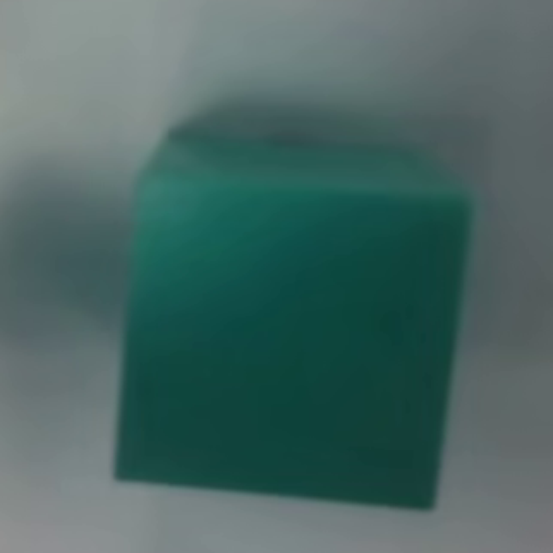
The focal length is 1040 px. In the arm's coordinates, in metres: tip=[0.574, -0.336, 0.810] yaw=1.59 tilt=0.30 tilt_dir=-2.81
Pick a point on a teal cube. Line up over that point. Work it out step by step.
Teal cube: pixel (289, 323)
Where the gripper would land: (195, 441)
Offset right in the image ≈ 0.011 m
Offset up in the image ≈ 0.015 m
Image right, in the arm's axes = (cos(yaw), sin(yaw)) = (cos(1.59), sin(1.59)) = (-0.019, 1.000)
Image up, in the arm's axes = (-sin(yaw), cos(yaw)) = (-1.000, -0.019)
Move = offset right * image right + offset up * image up = 0.011 * (-0.019, 1.000) + 0.015 * (-1.000, -0.019) = (-0.015, 0.011) m
New position = tip + move = (0.574, -0.336) + (-0.015, 0.011) = (0.559, -0.325) m
Length of the move = sqrt((-0.015)^2 + 0.011^2) = 0.019 m
Lined up to begin with (within 0.02 m)? 0.019 < 0.02, so yes
